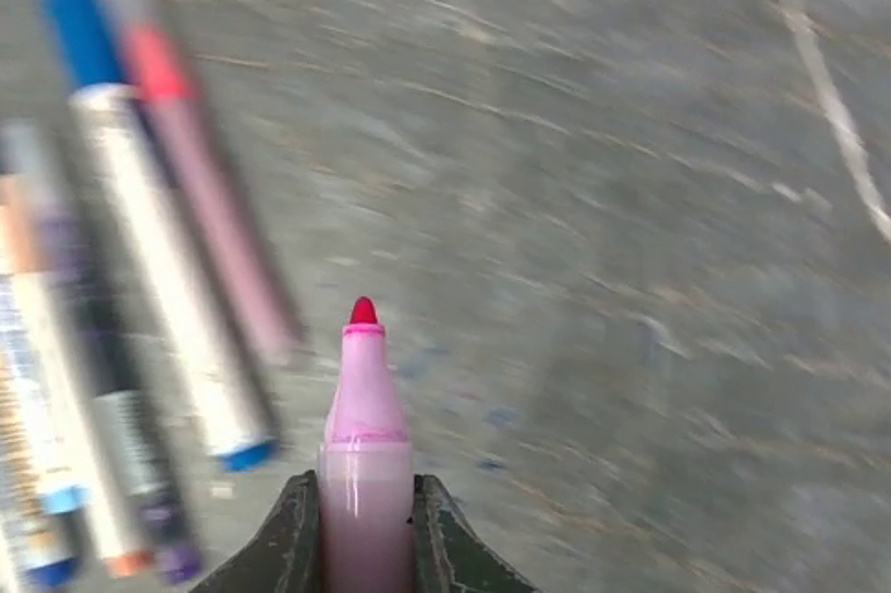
Can you tell me the distance from the gripper's fingers to the pink pen seen at column 363, row 409 in cm? Answer: 2.7 centimeters.
